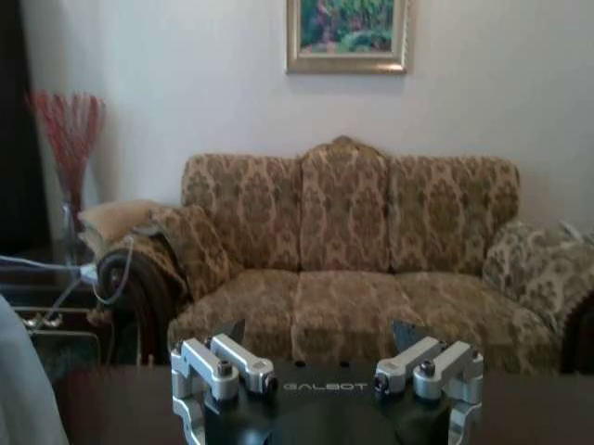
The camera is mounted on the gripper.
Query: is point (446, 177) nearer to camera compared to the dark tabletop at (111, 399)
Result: No
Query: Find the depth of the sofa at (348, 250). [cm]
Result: 180.4 centimeters
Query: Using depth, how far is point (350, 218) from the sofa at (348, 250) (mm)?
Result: 147 millimeters
